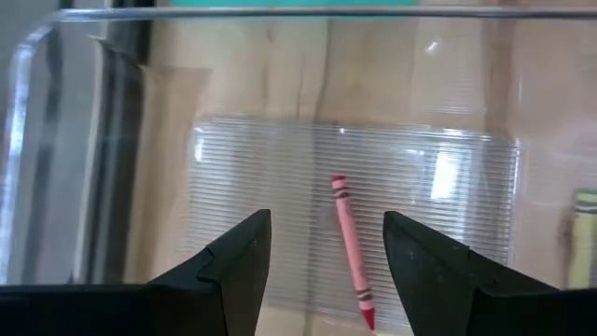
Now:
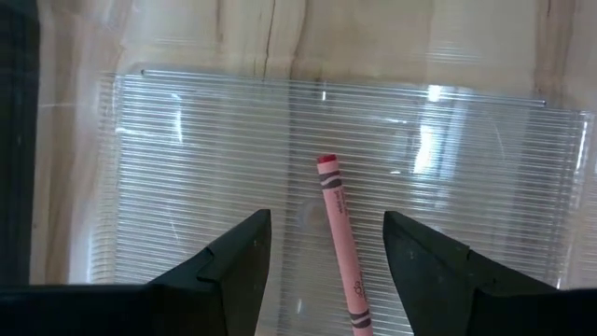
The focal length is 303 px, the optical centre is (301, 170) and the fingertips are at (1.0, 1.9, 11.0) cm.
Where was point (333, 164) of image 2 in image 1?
[343, 182]
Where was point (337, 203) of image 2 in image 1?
[345, 209]
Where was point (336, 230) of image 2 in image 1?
[345, 229]
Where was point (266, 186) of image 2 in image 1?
[296, 198]
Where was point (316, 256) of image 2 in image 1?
[332, 249]
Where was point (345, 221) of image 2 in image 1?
[351, 222]
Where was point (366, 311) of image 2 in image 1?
[367, 288]
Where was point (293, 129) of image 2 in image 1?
[316, 157]
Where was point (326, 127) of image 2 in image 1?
[340, 156]
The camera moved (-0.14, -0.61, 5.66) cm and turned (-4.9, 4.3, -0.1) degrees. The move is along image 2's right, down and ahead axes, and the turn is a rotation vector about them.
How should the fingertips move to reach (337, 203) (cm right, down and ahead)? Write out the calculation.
Same point in image 1: (345, 209)
Lens distortion: small
Corrected for the turn = (345, 209) rotated by (4.9, -4.3, 0.1) degrees = (322, 183)
Disparity in y = 183 − 203 = -20 px
Pixels from centre = 183 − 170 = 13 px
Depth = (focal length × move down − pixels from centre × move ahead) / disparity = (303 × (-0.61) − 13 × 5.66) / (-20) = (-184.83 − 73.58) / (-20) = -258.41 / (-20) = 12.9 cm
Right of the camera = (x − centre x) × depth / focal length = (337 − 301) × 12.9 / 303 = 1.5 cm
Down from the camera = (y − centre y) × depth / focal length = (203 − 170) × 12.9 / 303 = 1.4 cm
Offset = (right, down, depth) − fingertips = (1.5, 1.4, 12.9) − (1.0, 1.9, 11.0) = (0.5, -0.5, 1.9) cm
Is that point where the fingertips would close? no
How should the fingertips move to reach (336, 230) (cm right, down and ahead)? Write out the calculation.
Same point in image 1: (345, 229)
Lens distortion: small
Corrected for the turn = (345, 229) rotated by (4.9, -4.3, 0.1) degrees = (321, 202)
Disparity in y = 202 − 230 = -28 px
Pixels from centre = 202 − 170 = 32 px
Depth = (focal length × move down − pixels from centre × move ahead) / disparity = (303 × (-0.61) − 32 × 5.66) / (-28) = (-184.83 − 181.12) / (-28) = -365.95 / (-28) = 13.1 cm
Right of the camera = (x − centre x) × depth / focal length = (336 − 301) × 13.1 / 303 = 1.5 cm
Down from the camera = (y − centre y) × depth / focal length = (230 − 170) × 13.1 / 303 = 2.6 cm
Offset = (right, down, depth) − fingertips = (1.5, 2.6, 13.1) − (1.0, 1.9, 11.0) = (0.5, 0.7, 2.1) cm
Is that point where the fingertips would close? no
